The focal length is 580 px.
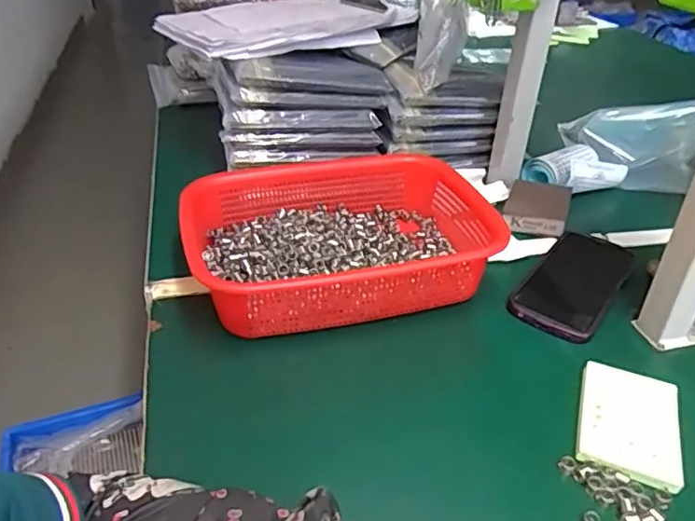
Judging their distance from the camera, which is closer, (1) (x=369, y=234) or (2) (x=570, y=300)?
(2) (x=570, y=300)

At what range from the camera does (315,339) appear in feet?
1.67

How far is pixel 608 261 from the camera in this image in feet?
1.97

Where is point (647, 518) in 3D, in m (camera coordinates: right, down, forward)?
(0.191, 0.164, 0.377)

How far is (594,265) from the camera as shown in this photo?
0.58 metres

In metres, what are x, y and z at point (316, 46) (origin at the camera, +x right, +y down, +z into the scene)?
(-0.038, -0.267, 0.712)

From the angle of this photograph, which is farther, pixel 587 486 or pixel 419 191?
pixel 419 191

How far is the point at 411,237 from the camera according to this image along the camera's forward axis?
2.034 ft

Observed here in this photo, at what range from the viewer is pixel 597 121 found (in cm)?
88.9

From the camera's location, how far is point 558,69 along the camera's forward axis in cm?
172.5

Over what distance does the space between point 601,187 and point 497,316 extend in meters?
0.33

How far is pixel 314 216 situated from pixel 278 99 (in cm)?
15.9

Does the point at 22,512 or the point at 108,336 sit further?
the point at 108,336

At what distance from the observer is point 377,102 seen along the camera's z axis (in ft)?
2.37

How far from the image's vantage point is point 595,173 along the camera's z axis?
29.53 inches

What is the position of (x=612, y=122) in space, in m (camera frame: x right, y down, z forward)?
(0.398, -0.208, 0.871)

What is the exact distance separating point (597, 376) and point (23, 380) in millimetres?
1736

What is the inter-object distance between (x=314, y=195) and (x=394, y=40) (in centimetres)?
27.8

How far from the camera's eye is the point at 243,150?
2.280 feet

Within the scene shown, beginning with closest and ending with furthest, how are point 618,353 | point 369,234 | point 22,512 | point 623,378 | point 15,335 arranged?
point 22,512
point 623,378
point 618,353
point 369,234
point 15,335

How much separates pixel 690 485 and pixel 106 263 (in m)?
1.76

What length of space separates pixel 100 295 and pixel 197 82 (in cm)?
99.0

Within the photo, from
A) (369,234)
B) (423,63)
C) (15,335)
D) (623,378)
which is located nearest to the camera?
(623,378)
